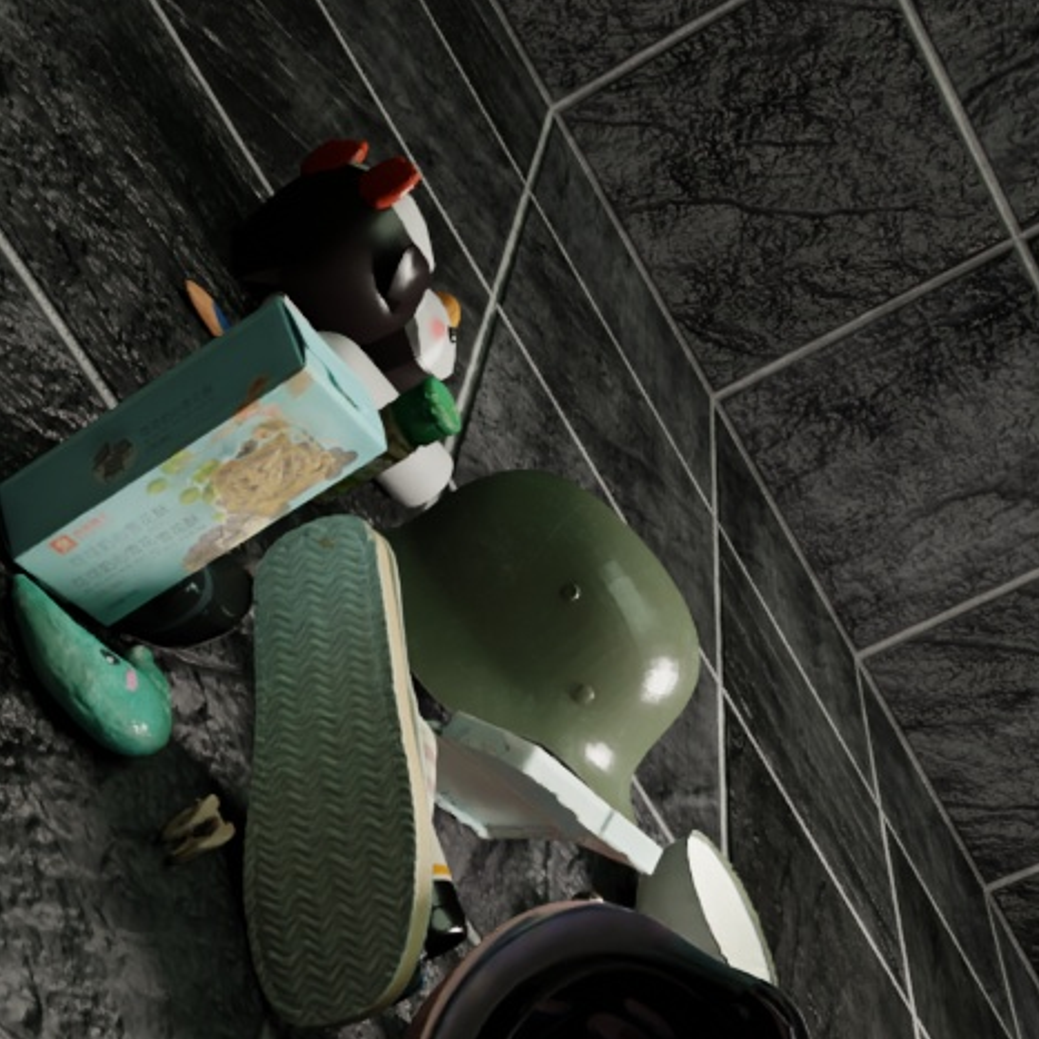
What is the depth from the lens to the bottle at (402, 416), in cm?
143.6
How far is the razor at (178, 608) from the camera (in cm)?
106.5
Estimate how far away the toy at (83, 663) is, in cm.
95.4
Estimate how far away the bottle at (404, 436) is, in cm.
134.0
